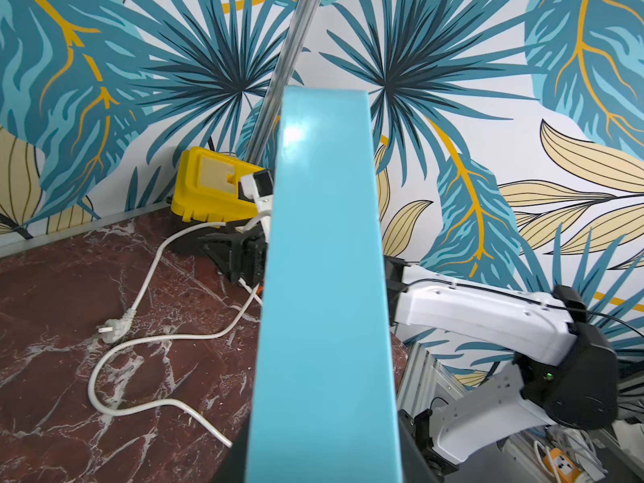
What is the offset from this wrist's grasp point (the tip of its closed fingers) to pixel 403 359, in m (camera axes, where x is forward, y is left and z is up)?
(0.654, -0.224, -0.256)

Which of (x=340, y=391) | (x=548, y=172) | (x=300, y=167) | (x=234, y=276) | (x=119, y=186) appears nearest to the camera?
(x=340, y=391)

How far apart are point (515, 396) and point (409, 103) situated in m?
0.543

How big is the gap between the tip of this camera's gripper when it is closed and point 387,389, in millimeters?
41

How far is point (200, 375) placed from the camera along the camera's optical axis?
48.0 centimetres

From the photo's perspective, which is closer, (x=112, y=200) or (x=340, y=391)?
(x=340, y=391)

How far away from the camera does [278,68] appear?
27.98 inches

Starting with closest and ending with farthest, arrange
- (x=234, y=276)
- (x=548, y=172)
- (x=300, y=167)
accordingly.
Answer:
1. (x=300, y=167)
2. (x=234, y=276)
3. (x=548, y=172)

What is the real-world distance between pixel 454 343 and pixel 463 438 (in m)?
0.376

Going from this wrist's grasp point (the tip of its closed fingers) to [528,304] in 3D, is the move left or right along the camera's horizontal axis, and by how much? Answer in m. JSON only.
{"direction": "right", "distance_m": 0.247}

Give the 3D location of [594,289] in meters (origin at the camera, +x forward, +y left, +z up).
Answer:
(0.556, -0.559, -0.092)

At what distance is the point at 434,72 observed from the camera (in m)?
0.562

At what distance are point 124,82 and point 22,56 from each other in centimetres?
12.6

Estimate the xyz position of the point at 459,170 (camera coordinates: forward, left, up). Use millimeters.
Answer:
(600, -303, 147)

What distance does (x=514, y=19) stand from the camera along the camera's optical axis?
475 mm

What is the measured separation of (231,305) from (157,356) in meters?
0.163

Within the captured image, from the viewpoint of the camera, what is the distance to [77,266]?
489 millimetres

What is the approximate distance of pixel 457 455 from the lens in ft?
1.446

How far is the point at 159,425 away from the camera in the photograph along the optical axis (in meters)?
0.412

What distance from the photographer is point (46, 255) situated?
0.476m

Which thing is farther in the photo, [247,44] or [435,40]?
[247,44]

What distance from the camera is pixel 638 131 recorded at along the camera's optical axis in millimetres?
449

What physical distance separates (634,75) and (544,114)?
114 mm

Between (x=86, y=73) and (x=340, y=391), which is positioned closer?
(x=340, y=391)

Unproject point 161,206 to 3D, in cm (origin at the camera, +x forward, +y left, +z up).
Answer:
(68.7, 41.0, 8.3)

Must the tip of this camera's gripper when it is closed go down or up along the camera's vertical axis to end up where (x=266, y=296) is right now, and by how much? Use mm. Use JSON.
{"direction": "up", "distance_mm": 37}

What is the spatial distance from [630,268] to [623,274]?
0.014 metres
